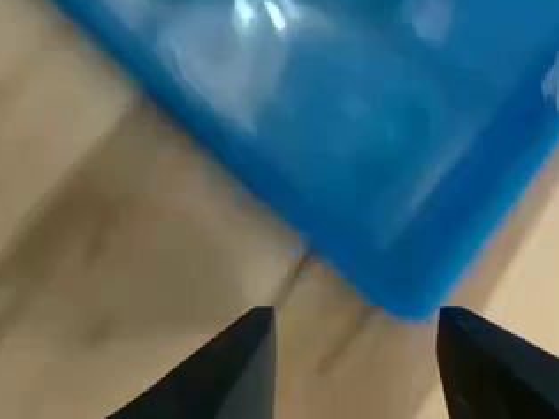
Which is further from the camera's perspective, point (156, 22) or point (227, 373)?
point (156, 22)

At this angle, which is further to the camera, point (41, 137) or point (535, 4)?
point (535, 4)

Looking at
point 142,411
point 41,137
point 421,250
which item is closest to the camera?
point 142,411

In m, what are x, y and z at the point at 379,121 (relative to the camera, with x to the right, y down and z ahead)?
(0.022, -0.019, 0.126)

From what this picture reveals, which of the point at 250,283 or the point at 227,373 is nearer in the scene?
the point at 227,373

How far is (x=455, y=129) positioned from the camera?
132mm

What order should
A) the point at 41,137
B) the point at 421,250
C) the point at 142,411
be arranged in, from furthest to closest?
the point at 421,250 → the point at 41,137 → the point at 142,411

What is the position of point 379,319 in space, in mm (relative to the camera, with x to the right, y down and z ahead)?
(22, 24, 125)

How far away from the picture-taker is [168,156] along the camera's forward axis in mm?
112

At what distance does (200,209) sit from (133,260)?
0.052 ft

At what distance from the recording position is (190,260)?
112 millimetres

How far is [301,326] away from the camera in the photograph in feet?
0.390

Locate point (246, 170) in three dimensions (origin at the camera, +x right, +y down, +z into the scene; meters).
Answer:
(-0.006, -0.008, 0.117)

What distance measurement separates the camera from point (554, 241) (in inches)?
5.56

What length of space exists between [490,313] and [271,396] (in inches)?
2.55

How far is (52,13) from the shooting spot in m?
0.106

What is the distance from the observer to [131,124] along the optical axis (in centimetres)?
11.0

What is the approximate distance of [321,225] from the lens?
0.397 ft

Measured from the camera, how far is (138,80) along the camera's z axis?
4.36 inches

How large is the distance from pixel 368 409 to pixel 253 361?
52mm

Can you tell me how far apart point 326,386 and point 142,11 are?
0.084 m

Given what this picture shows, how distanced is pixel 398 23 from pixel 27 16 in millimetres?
76

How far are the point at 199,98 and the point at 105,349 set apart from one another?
0.051m
